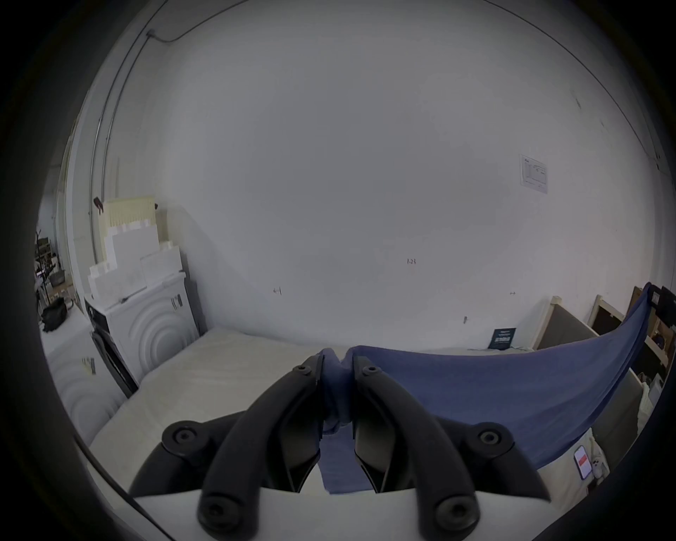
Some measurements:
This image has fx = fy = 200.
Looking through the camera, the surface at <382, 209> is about 0.80 m away.
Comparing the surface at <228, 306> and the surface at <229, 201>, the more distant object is the surface at <228, 306>.
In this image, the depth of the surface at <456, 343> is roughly 0.91 m.
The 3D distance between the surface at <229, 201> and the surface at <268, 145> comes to 0.35 m.
